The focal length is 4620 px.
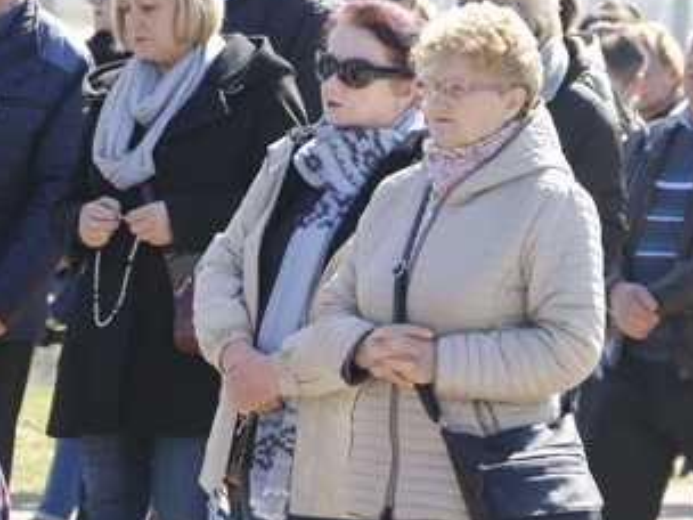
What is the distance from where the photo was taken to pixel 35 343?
14169 millimetres

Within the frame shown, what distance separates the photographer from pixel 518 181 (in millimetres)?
9920

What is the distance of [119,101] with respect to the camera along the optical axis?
41.5 ft

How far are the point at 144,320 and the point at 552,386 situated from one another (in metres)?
2.95

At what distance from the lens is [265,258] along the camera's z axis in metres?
11.0

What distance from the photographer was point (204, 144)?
41.2ft

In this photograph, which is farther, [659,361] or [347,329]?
[659,361]

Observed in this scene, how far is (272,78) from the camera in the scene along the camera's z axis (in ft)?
41.6

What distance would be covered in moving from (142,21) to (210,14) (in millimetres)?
213

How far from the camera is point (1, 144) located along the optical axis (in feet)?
43.9

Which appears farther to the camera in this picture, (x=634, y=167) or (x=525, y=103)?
(x=634, y=167)

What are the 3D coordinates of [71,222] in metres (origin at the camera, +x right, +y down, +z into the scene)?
(-0.75, -0.10, 12.60)

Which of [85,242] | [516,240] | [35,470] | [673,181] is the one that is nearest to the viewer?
[516,240]

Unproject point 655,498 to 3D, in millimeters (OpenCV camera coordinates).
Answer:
(986, 761, 14750)

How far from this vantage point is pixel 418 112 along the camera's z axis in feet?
36.7

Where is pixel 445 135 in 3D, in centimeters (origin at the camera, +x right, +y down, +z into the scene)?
(21, -27, 997)

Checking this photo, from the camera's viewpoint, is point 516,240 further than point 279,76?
No

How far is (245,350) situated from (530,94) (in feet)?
3.32

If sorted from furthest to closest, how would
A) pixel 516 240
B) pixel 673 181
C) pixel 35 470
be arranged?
pixel 35 470 > pixel 673 181 > pixel 516 240

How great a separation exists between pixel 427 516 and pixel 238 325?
1189mm

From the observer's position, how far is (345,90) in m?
10.8

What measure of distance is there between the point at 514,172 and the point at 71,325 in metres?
3.07

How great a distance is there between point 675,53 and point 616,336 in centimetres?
385
